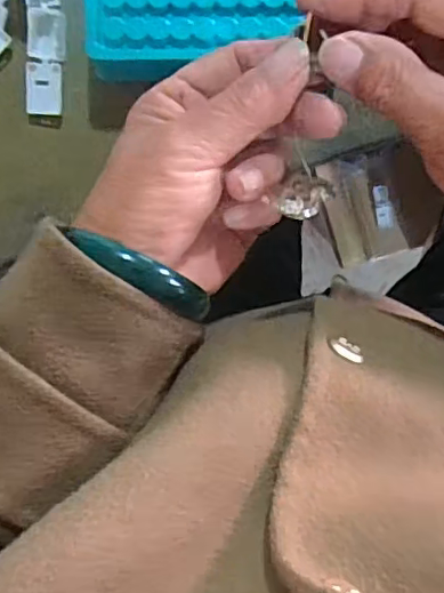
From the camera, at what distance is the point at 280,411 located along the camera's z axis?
0.740 ft

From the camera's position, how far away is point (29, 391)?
24.2 centimetres

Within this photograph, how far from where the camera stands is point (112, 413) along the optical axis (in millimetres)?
261

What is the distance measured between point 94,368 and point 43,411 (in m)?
0.03

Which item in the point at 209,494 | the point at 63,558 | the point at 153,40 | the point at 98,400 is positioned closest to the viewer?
the point at 63,558

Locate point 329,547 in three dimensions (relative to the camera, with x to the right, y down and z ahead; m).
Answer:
(0.032, 0.075, 0.188)

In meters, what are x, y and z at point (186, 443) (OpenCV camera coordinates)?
(-0.011, 0.047, 0.203)

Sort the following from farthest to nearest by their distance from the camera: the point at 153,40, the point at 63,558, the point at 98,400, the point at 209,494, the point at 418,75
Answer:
the point at 153,40 → the point at 98,400 → the point at 418,75 → the point at 209,494 → the point at 63,558

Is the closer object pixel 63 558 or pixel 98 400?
pixel 63 558

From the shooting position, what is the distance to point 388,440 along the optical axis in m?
0.23

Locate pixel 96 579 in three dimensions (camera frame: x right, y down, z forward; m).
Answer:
(-0.034, 0.077, 0.171)

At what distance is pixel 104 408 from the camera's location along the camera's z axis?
0.848ft

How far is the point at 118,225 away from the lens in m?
0.24

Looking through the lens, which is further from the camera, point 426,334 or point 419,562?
point 426,334

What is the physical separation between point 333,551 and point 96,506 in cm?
7.1

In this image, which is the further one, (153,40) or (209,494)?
(153,40)

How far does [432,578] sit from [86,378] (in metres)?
0.14

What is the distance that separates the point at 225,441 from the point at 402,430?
0.226 ft

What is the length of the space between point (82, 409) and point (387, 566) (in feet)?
0.42

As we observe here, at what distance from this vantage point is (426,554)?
17.9 cm

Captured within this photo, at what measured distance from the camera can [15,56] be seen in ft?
1.20

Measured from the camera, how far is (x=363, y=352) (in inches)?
10.10

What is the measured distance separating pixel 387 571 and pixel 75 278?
0.14 m
